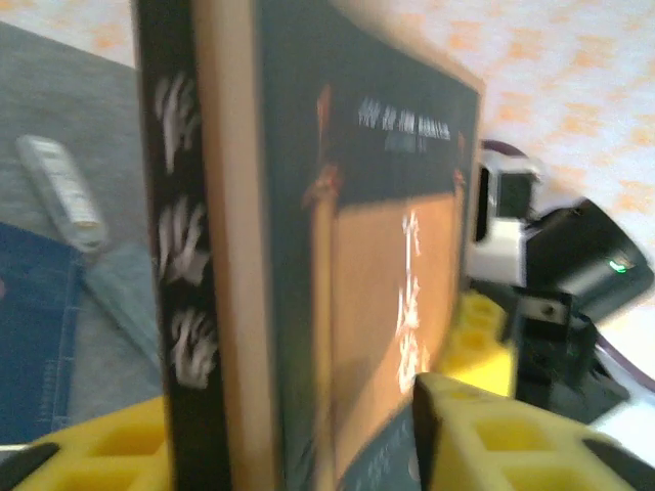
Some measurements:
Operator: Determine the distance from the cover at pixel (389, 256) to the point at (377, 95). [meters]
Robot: 0.036m.
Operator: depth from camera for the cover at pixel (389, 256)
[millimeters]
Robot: 96mm.
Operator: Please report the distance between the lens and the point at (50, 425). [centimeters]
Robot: 30.2cm.
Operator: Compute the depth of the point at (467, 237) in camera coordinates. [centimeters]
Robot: 17.0cm.
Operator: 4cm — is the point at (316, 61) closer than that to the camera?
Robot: No.
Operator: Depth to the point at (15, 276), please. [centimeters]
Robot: 34.0cm.
